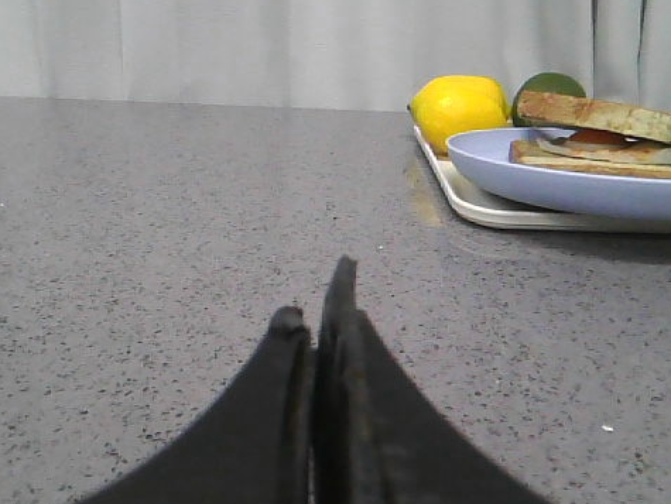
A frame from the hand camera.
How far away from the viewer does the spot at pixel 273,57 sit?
Somewhere near 74.4 centimetres.

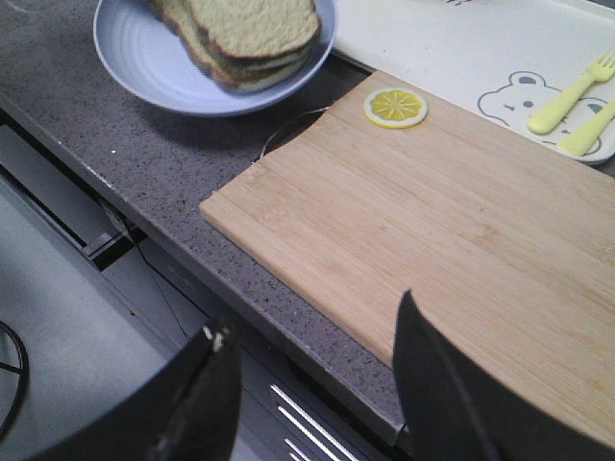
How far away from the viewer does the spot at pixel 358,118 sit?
Somewhere near 43.4 centimetres.

